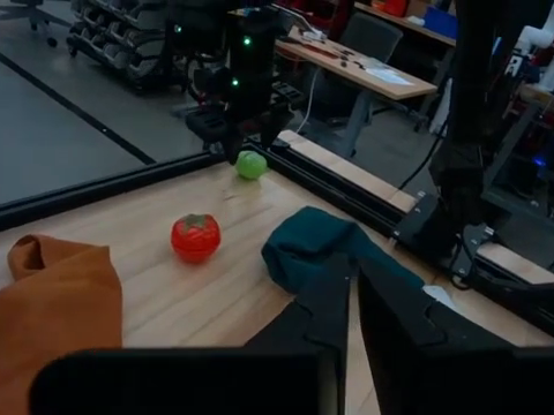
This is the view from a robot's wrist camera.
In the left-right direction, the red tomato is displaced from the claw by 147 millimetres left.
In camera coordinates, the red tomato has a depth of 410 millimetres.
